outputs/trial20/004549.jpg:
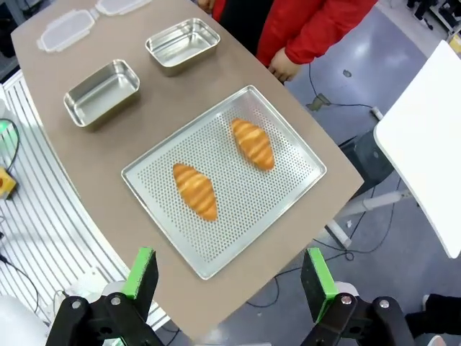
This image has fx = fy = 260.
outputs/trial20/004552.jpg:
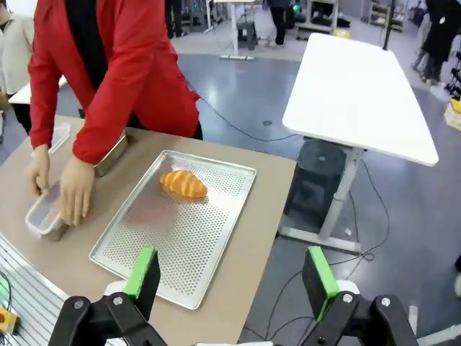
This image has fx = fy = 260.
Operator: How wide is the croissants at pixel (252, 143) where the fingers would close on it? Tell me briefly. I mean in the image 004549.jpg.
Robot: The croissants at pixel (252, 143): about 0.066 metres.
